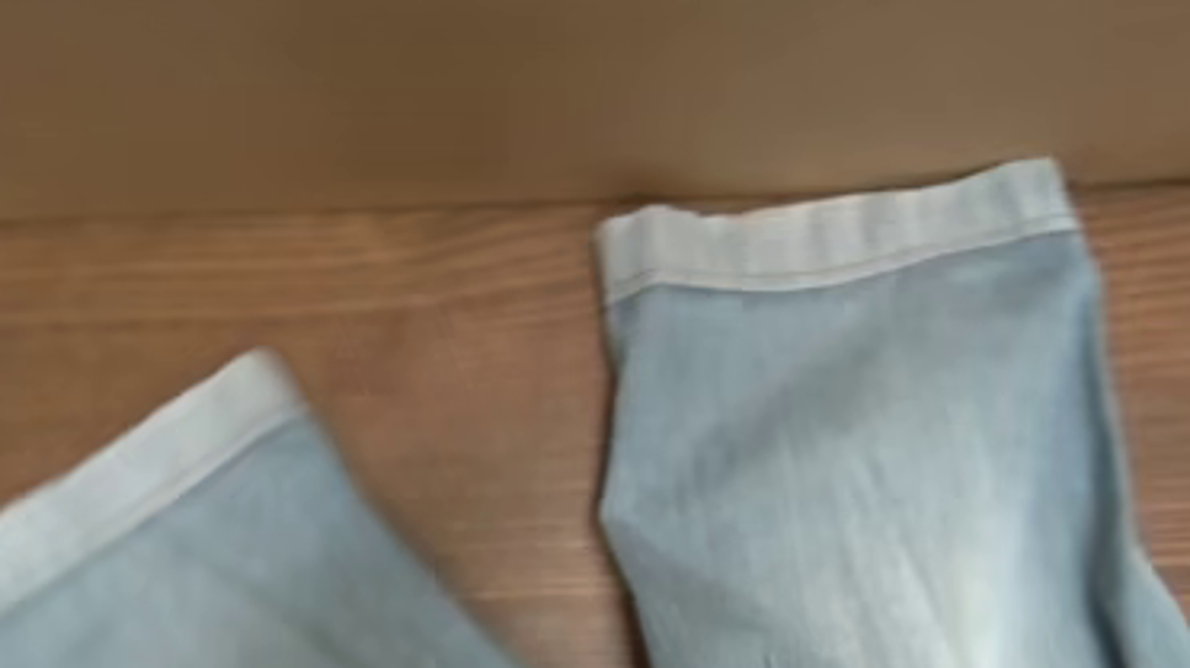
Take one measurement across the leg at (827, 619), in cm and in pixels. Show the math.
Physical span ≈ 19.5 cm
Edge pixels: (653, 657), (1141, 552)
Span in the image = √((1141 - 653)² + (657 - 552)²) = 499 px
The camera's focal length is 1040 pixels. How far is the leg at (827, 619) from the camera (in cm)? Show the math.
Distance = focal length × physical span / span in the image = 1040 × 19.5 / 499 = 40.6 cm
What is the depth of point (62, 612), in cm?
40.1
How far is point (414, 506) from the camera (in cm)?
41.0
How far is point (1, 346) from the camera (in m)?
0.429
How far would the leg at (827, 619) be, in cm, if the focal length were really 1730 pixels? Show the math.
Distance = focal length × physical span / span in the image = 1730 × 19.5 / 499 = 67.6 cm
